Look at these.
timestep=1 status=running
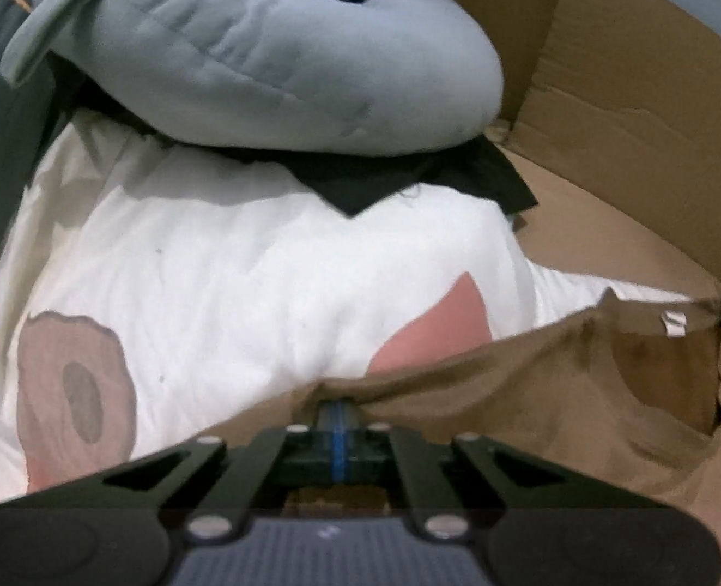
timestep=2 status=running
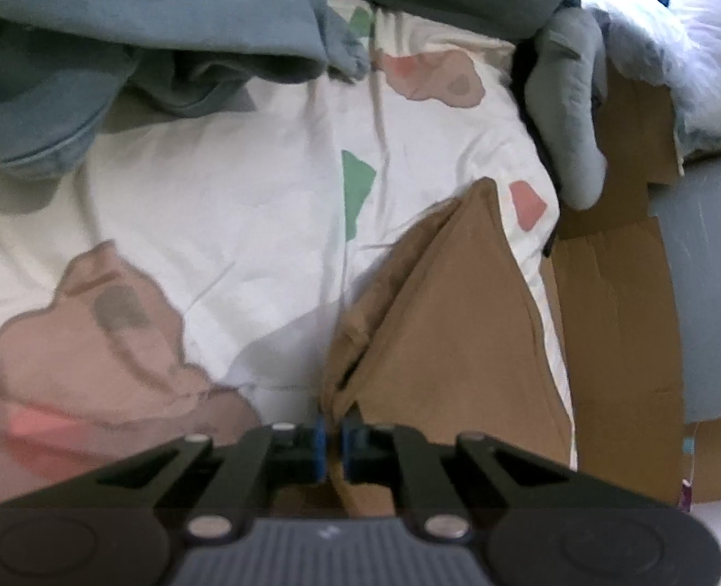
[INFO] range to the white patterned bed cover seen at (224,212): 20.1 cm.
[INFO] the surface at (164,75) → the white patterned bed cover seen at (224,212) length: 8.4 cm.
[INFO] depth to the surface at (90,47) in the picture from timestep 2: 9.4 cm.
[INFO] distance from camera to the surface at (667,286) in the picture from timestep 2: 50.9 cm.
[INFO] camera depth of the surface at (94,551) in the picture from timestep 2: 4.3 cm.
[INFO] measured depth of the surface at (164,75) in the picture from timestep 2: 17.1 cm.
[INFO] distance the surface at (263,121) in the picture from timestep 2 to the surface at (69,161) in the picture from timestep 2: 14.0 cm.
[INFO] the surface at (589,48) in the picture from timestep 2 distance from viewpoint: 37.3 cm.
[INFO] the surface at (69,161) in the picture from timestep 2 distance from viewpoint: 10.9 cm.
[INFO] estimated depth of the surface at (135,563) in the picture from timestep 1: 4.3 cm.
